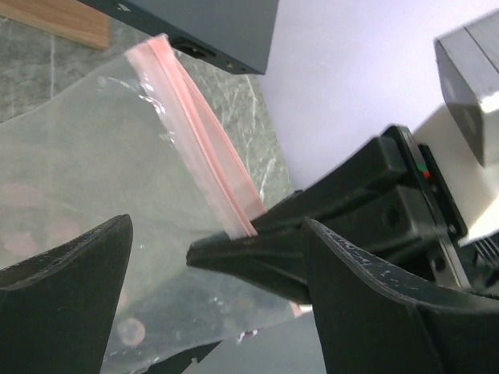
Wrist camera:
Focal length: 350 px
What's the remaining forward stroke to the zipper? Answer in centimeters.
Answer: approx. 2.5 centimeters
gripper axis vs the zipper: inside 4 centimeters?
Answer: yes
